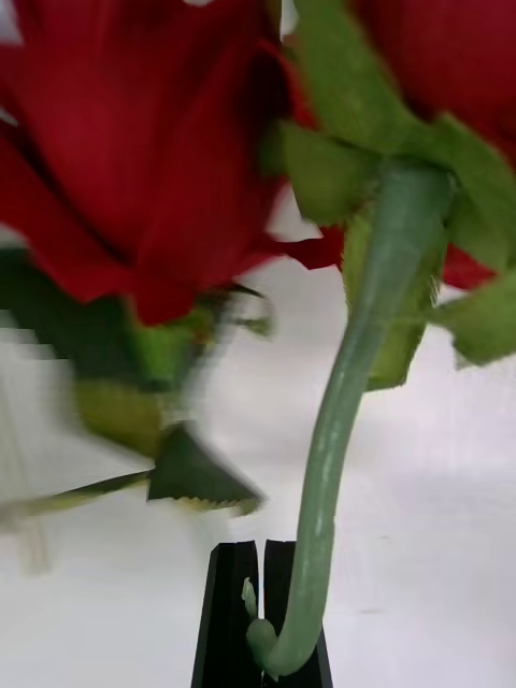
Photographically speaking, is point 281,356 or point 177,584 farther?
point 177,584

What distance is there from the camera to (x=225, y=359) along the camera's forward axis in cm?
19.2

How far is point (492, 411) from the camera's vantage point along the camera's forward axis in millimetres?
180

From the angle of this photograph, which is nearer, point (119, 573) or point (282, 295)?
point (282, 295)

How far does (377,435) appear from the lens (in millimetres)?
192

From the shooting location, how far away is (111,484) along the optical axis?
22.5cm

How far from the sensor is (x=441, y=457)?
0.625 feet

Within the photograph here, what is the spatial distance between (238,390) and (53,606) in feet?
0.654

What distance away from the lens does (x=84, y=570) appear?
0.818 ft

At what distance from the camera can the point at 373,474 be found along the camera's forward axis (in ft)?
0.652

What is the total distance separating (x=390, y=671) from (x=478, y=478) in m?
0.134

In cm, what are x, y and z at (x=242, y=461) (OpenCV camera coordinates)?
(-0.5, 5.7, 20.8)

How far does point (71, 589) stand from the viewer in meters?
0.256

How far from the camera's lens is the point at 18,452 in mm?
228

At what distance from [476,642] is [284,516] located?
12.4 centimetres

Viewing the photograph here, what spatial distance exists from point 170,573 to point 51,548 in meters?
0.074

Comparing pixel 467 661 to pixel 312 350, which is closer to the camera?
pixel 312 350

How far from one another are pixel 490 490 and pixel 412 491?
35 mm

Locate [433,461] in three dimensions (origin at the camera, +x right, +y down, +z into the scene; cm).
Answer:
(8.3, 5.3, 19.2)

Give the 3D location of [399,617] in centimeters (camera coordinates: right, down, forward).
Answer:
(7.8, 14.6, 22.3)

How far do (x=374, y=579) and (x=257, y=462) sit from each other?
0.090 m
